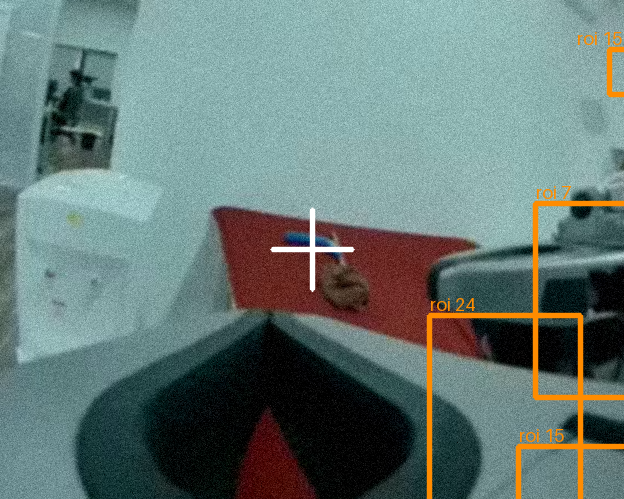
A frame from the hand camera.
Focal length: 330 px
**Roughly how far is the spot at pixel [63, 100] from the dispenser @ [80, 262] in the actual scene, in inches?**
178.2 in

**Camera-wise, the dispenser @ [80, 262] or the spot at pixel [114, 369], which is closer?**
the spot at pixel [114, 369]

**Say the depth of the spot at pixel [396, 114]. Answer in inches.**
49.5 in

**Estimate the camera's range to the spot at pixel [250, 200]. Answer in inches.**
46.9 in

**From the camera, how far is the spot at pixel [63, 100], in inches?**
138.8 in

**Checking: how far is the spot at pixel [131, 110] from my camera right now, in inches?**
36.6 in

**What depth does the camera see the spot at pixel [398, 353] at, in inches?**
3.7 in

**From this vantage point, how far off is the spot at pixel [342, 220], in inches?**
53.3 in

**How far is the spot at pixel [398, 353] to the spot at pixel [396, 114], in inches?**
52.3 in

